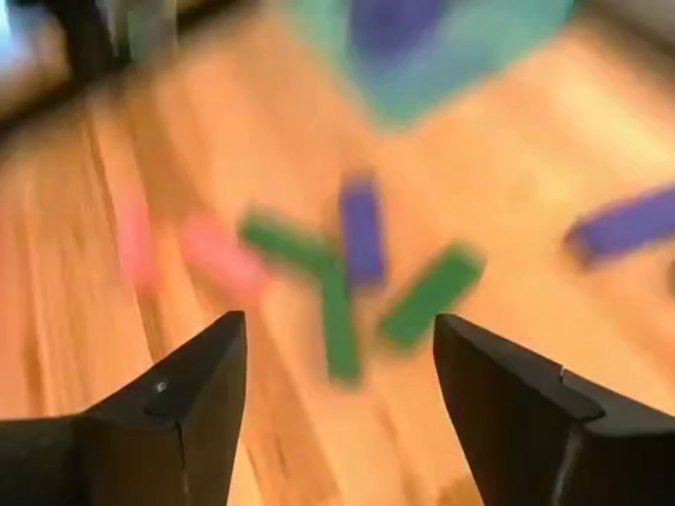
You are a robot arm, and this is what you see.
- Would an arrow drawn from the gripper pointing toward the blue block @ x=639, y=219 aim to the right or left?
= right
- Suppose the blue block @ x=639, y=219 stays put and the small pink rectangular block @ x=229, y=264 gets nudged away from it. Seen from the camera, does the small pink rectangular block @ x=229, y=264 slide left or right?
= left
